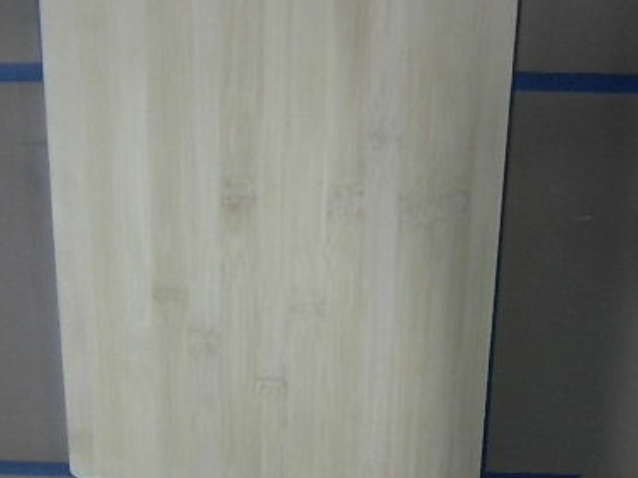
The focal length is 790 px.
[INFO] estimated 3D distance, pixel (224, 219) to pixel (470, 134): 140mm.
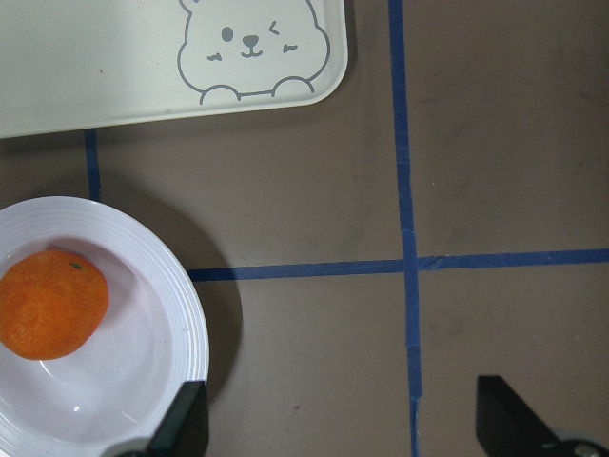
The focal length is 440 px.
[INFO] estimated 3D distance, pixel (299, 409) to pixel (21, 377): 228mm.
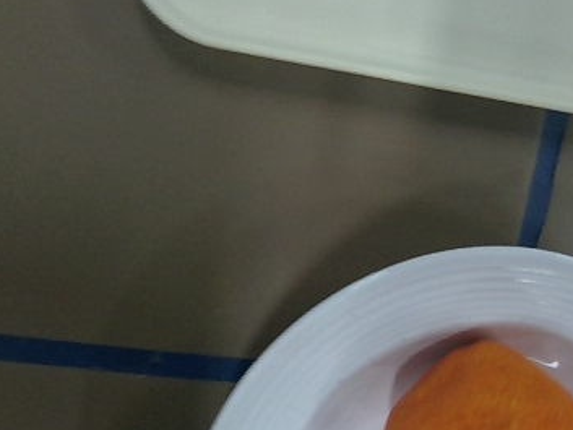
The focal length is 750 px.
[INFO] estimated 3D distance, pixel (353, 362) to pixel (26, 41): 159mm.
